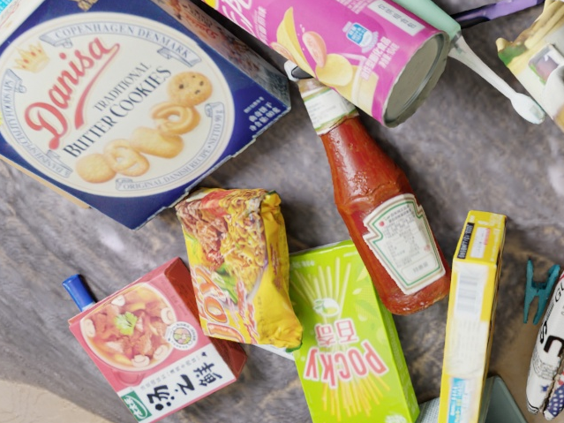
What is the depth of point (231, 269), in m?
0.618
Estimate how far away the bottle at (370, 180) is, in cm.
60.0
